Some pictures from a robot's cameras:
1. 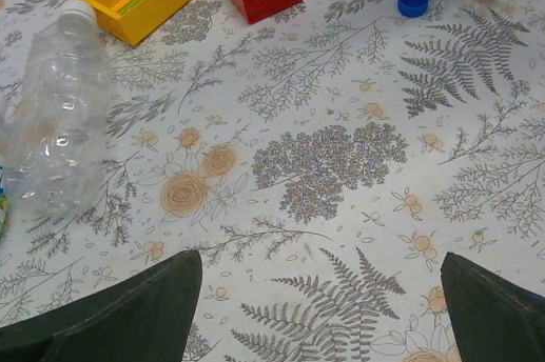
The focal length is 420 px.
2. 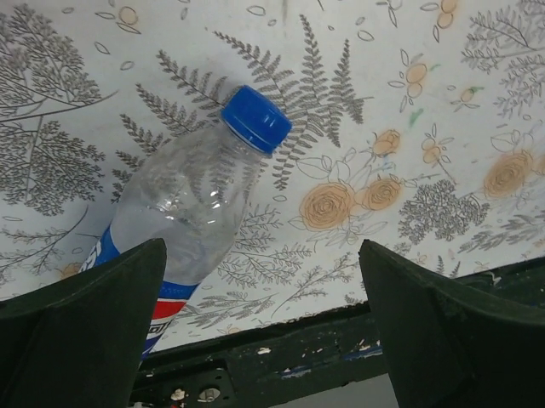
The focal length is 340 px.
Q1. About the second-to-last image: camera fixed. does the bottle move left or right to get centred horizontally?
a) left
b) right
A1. b

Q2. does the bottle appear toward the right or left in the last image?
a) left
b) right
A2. a

